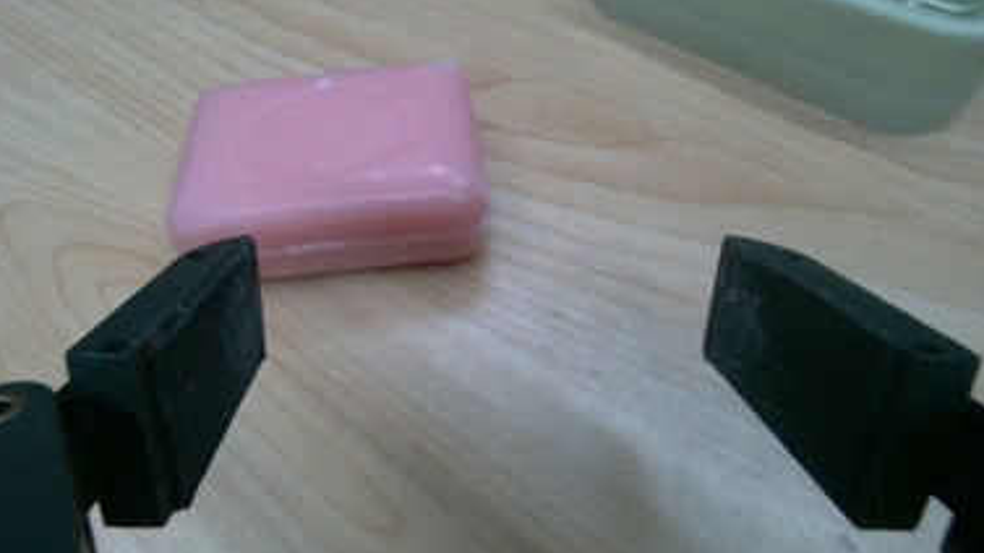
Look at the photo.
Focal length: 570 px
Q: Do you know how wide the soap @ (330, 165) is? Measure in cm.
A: roughly 7.4 cm
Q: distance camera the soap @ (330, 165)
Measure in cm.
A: Roughly 13.6 cm.
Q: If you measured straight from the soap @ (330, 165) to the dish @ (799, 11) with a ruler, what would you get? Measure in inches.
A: Around 5.6 in.
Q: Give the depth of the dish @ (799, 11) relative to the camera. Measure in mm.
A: I'd say 162 mm.
